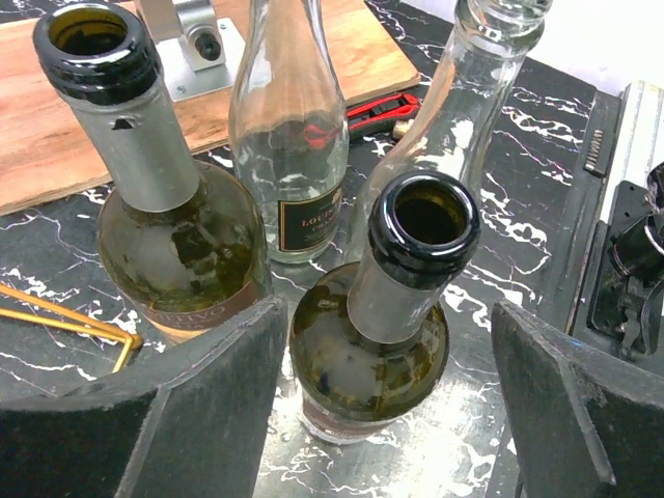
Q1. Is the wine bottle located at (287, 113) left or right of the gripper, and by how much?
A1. Left 59 millimetres

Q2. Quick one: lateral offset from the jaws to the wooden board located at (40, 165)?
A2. Left 313 millimetres

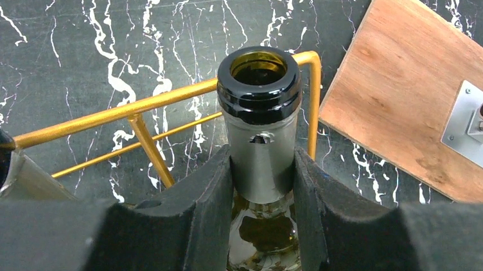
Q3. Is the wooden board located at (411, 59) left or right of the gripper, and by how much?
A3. Right 198 millimetres

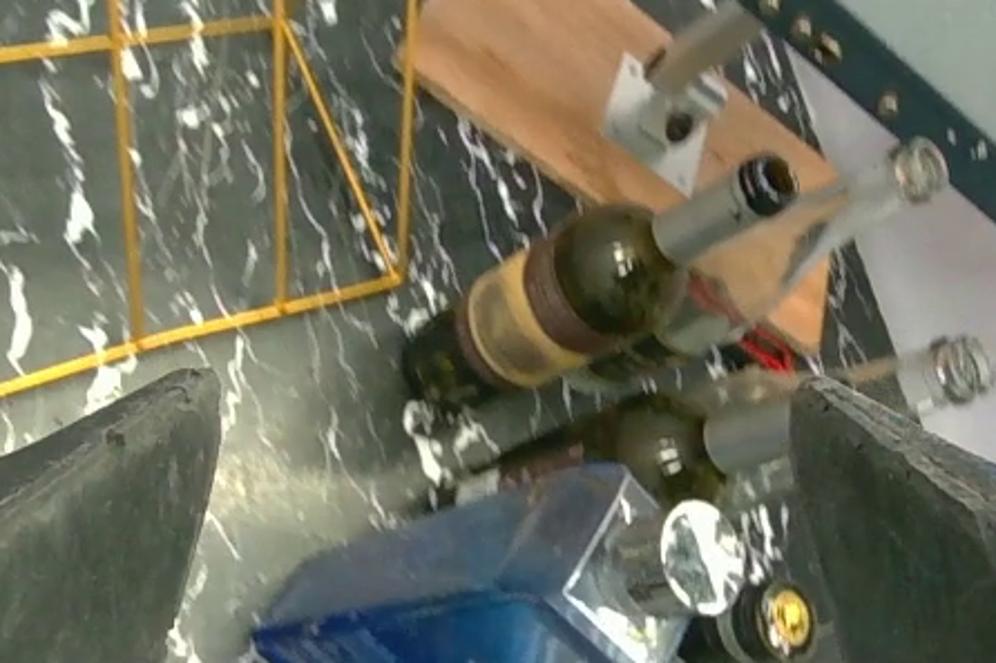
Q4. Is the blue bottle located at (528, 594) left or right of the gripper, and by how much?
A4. Right 7 millimetres

